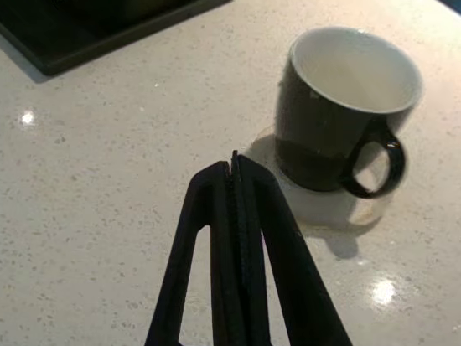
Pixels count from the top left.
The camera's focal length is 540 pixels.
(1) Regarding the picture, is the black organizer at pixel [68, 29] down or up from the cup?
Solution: Up.
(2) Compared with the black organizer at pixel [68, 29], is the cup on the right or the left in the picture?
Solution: Right.
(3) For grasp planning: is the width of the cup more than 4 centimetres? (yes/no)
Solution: Yes.
